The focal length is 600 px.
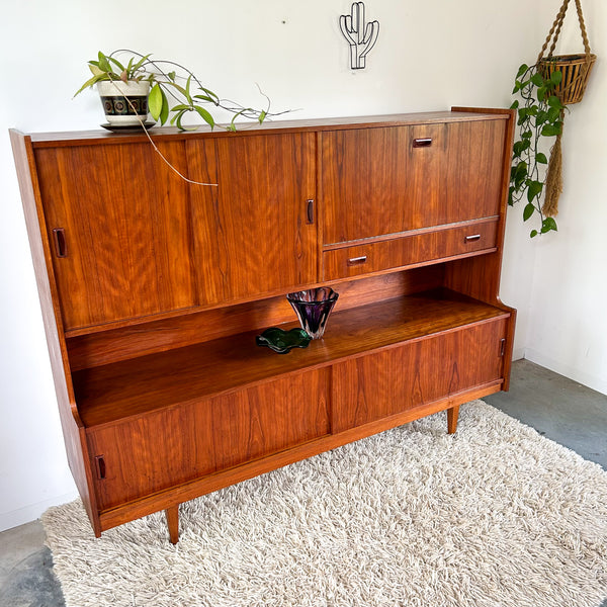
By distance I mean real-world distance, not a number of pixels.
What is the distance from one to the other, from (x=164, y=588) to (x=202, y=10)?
1.75 metres

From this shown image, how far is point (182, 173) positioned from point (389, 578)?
1.30 meters

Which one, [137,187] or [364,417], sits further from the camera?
[364,417]

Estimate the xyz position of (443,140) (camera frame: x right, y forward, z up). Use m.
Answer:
(0.48, 2.03, 0.56)

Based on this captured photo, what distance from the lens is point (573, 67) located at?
7.97 feet

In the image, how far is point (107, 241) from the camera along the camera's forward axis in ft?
5.16

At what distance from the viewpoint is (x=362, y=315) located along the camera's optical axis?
2314 mm

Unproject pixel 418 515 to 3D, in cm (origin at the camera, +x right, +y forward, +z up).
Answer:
(38, 200, -71)

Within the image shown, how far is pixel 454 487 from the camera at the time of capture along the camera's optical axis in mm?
2127

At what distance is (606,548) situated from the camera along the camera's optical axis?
1.84 m

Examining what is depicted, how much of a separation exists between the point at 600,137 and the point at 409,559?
1.93m

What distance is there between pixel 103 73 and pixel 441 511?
1704 millimetres

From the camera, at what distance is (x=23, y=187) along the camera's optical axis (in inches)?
65.8

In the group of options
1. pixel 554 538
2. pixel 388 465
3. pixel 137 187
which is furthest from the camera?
pixel 388 465

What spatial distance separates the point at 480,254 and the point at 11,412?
1769 mm

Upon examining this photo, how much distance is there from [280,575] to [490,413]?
1.24m

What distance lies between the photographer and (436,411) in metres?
2.28

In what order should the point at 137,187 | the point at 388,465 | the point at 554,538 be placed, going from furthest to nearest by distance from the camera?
the point at 388,465 > the point at 554,538 > the point at 137,187

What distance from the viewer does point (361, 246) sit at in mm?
1982

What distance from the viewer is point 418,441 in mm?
2385

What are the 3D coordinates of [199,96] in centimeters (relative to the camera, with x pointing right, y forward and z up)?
(-31, 176, 61)

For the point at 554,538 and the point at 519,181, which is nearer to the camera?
the point at 554,538
